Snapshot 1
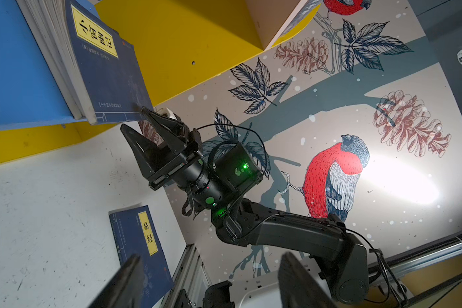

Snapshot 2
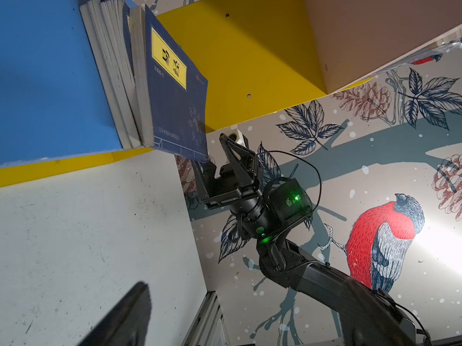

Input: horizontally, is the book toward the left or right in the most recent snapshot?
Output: Left.
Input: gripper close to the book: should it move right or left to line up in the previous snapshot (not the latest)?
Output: Left.
